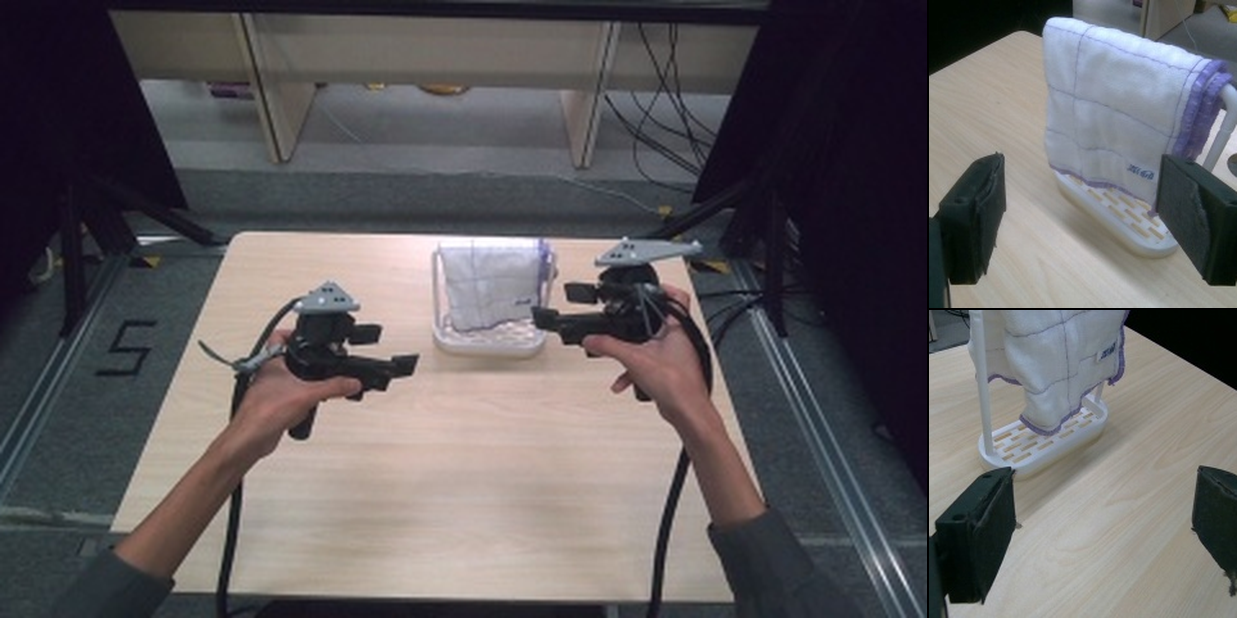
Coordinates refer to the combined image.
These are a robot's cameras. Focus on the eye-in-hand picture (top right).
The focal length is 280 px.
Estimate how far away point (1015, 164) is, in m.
0.386
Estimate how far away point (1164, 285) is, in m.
0.266
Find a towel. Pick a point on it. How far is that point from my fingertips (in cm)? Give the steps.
Where the fingertips would meet: at (1077, 170), depth ≈ 11.2 cm
Towel: at (1111, 109), depth ≈ 20.3 cm
Forward = object depth − fingertip depth = 20.3 − 11.2 = 9.1 cm
Right of the fingertips ≈ 3.2 cm
Down from the fingertips ≈ -3.9 cm
Total distance = √(forward² + right² + down²) = √(9.1² + 3.2² + (-3.9)²) = 10.4 cm
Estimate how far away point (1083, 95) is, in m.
0.213
